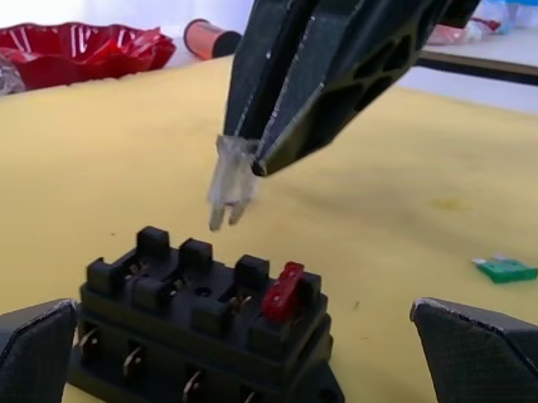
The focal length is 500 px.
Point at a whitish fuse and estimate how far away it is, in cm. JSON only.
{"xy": [229, 183], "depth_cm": 11.7}
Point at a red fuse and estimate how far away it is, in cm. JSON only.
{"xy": [282, 290], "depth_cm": 11.8}
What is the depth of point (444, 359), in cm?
9.1
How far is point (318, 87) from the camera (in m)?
0.10
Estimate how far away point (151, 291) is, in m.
0.13
